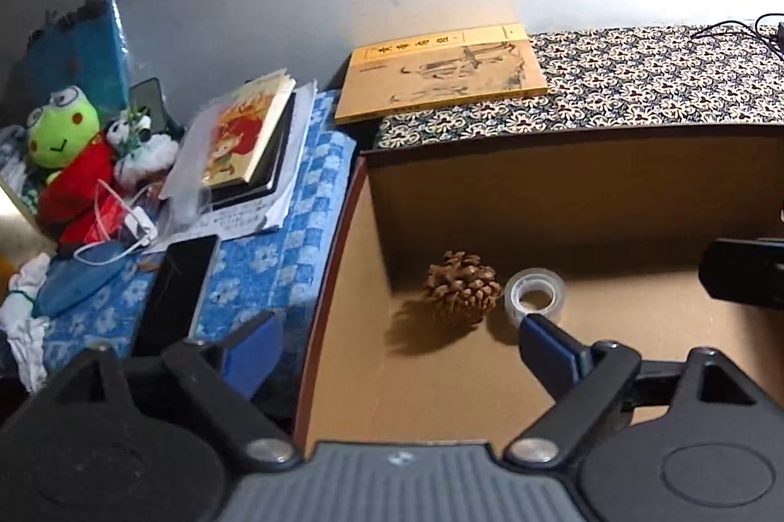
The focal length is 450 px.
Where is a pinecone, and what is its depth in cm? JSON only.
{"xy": [462, 289], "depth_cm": 27.0}
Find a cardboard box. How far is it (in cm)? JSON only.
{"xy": [617, 210], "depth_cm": 29.3}
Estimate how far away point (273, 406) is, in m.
0.310
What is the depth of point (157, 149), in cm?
51.0
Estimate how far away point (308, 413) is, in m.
0.177
